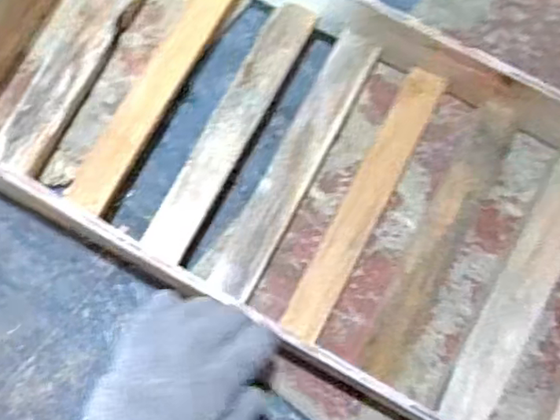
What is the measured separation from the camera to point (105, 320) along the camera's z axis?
20.33 inches

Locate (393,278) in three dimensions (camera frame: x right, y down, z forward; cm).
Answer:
(9.2, 6.2, 54.1)

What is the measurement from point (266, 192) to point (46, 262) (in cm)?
20.9

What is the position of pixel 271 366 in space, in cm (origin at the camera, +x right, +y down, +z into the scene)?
(-1.0, 13.5, 50.8)

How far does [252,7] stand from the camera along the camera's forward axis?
24.78 inches

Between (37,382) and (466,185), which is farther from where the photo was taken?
(466,185)

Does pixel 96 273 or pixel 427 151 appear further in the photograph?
pixel 427 151

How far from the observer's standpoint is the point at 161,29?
1.917ft

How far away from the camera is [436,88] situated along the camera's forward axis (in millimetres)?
594

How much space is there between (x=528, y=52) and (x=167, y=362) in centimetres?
47.7

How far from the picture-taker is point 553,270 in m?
0.564

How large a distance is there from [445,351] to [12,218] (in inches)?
15.81

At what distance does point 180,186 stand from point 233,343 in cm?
18.9

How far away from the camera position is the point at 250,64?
0.576 metres

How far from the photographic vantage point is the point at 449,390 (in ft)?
1.719

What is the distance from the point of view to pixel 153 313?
403 millimetres

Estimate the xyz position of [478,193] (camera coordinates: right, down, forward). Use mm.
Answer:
(167, -10, 578)

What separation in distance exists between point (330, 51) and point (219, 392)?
351 millimetres

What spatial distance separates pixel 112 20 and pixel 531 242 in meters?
0.417

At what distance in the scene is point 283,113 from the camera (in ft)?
1.963
